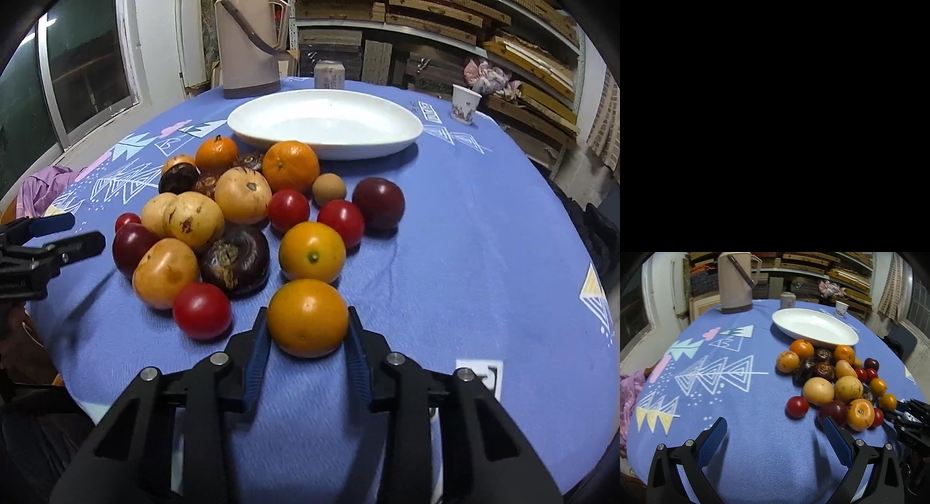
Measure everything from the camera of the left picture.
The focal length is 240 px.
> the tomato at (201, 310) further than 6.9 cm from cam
yes
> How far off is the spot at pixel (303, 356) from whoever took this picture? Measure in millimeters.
104 mm
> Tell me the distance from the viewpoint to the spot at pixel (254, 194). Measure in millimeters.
160 mm
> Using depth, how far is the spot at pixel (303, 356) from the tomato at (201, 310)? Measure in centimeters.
5.4 cm
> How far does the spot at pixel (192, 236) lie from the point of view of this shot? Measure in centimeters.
13.1 cm
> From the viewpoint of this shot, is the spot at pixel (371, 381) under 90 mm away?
yes
